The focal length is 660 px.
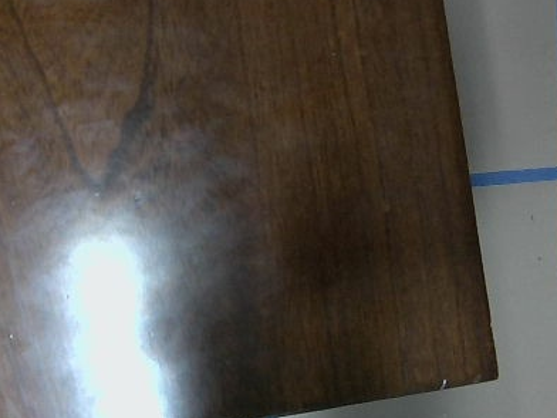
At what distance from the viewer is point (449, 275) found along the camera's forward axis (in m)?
0.259

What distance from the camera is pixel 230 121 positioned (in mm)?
255

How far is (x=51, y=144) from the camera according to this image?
0.256 metres

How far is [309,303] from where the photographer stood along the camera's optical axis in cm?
26.0

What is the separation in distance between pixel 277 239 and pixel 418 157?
0.207 feet

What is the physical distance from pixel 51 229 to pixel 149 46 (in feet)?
0.265

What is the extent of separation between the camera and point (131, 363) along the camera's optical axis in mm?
262

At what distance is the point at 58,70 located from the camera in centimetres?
25.4

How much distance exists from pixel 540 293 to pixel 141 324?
0.354 m

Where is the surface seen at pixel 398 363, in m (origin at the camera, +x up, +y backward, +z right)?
(-0.062, -0.261, 0.048)

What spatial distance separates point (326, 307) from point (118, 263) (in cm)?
8.4

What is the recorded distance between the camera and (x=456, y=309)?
26.0cm

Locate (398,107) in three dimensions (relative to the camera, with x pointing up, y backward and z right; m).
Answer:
(0.039, -0.254, 0.046)

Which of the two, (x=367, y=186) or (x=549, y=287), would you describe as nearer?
(x=367, y=186)

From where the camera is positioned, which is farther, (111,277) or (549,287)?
(549,287)

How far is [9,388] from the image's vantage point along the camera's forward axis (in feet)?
0.864

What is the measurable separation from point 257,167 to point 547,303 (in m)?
0.341

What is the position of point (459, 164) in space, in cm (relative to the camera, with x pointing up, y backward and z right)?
(1.7, -25.6, 7.0)

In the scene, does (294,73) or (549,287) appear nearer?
(294,73)

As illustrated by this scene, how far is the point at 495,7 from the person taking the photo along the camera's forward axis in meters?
0.490

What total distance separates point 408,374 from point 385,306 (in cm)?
3.0
